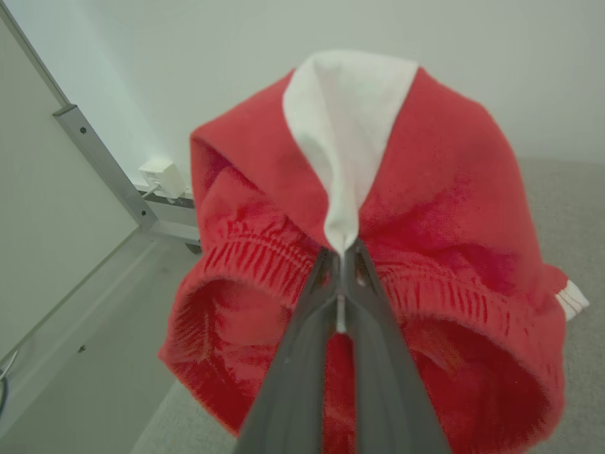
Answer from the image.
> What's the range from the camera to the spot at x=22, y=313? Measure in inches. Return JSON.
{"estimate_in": 25.0}
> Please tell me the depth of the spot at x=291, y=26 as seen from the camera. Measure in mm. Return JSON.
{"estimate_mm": 488}
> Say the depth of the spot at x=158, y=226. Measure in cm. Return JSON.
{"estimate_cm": 84.0}
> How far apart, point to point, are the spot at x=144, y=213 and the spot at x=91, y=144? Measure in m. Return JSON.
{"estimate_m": 0.198}
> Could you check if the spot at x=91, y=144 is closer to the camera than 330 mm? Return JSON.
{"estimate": false}
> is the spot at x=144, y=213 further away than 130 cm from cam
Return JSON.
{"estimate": false}
